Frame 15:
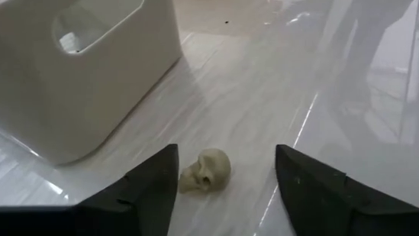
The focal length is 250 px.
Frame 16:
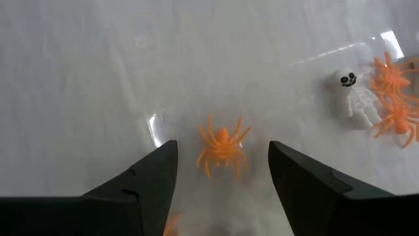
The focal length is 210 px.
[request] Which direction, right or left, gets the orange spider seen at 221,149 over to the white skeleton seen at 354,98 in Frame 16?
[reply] right
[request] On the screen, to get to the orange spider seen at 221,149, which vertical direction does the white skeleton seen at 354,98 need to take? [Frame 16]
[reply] down
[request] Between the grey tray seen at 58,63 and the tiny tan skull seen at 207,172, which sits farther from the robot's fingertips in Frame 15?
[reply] the grey tray
